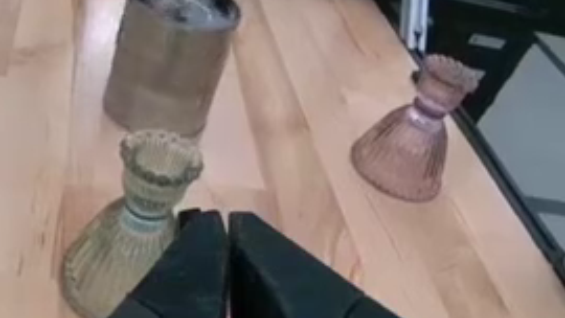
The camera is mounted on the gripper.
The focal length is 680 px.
direct distance the spot at pixel (555, 101)–the spot at pixel (450, 260) (centimetres) ... 264
Euclidean the spot at pixel (122, 116)–the spot at pixel (153, 80) (centimetres) ... 4
relative depth the spot at pixel (555, 101) wrt the spot at pixel (450, 260) (centimetres) ... 244
distance camera to the spot at pixel (153, 80) (centimetres) ... 45
the spot at pixel (540, 103) vs the spot at pixel (151, 229) depth delta (centimetres) ... 254
proximity winner the spot at pixel (120, 287) vs the spot at pixel (122, 116) ... spot at pixel (120, 287)
